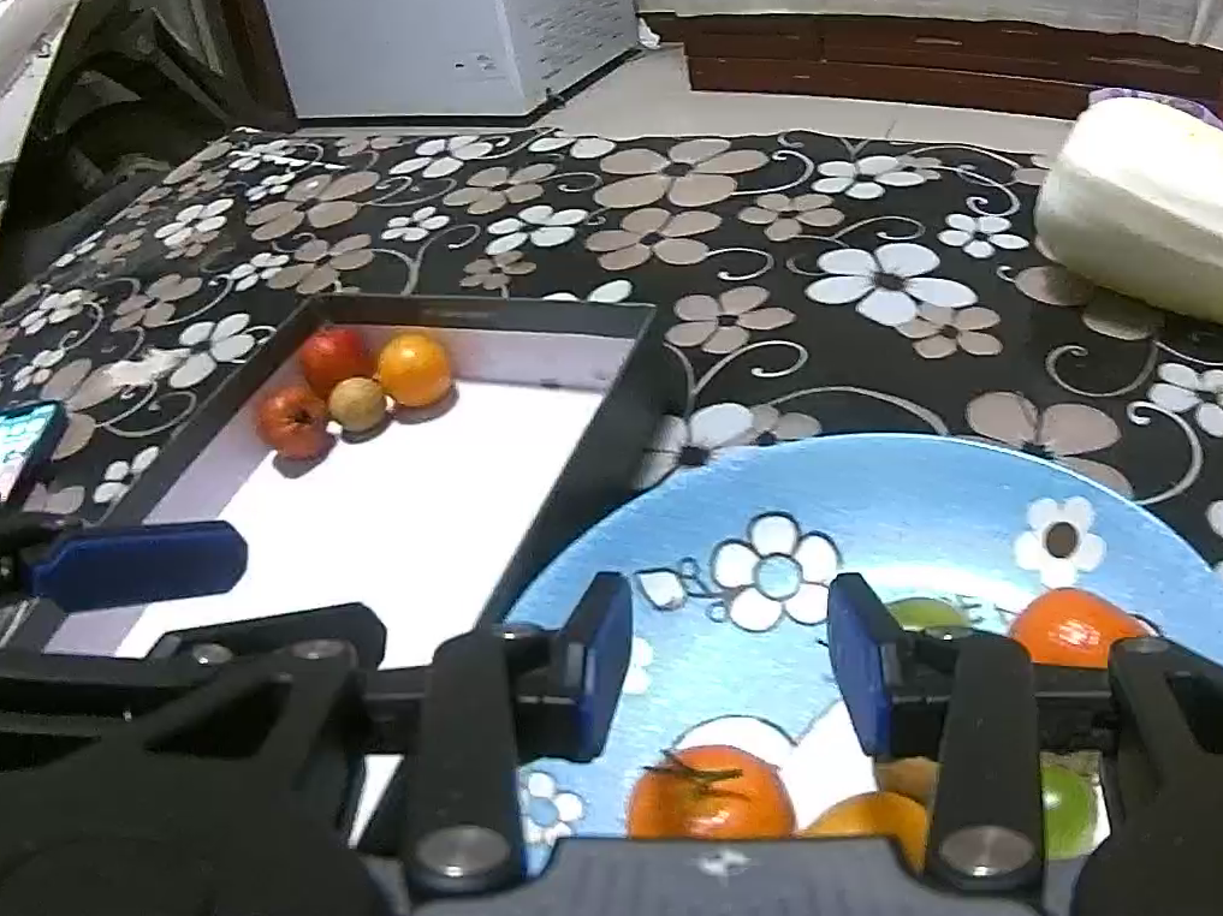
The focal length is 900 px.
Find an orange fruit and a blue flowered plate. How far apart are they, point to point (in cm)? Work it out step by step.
Orange fruit: pixel (415, 372), depth ≈ 35.3 cm
Blue flowered plate: pixel (736, 546), depth ≈ 27.2 cm
Difference across the image ≈ 14.2 cm
Depth difference = 35.3 - 27.2 = 8.1 cm
Total distance = √(difference across the image² + depth difference²) = √(14.2² + 8.1²) = 16.3 cm
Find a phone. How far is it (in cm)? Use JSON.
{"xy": [7, 447], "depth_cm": 37.1}
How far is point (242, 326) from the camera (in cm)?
45.5
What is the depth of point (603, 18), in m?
2.099
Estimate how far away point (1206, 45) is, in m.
1.419
